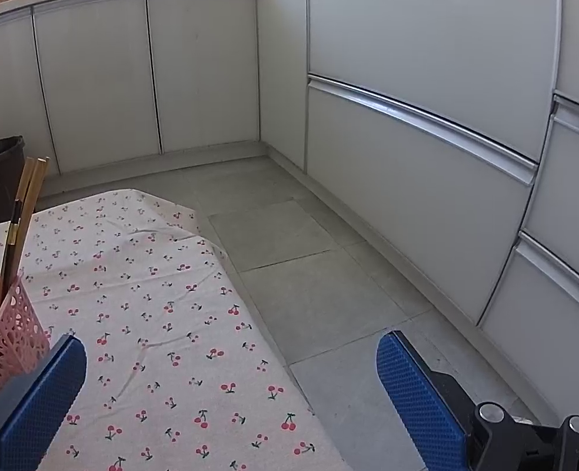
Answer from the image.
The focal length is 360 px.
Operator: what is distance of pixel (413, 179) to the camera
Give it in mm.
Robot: 710
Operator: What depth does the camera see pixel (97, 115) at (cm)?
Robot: 109.5
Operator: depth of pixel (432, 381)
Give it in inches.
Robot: 3.4
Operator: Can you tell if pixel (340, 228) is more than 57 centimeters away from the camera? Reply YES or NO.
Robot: YES
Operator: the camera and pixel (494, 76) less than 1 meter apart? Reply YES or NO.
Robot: YES
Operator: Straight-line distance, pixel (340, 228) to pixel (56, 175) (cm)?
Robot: 102.3
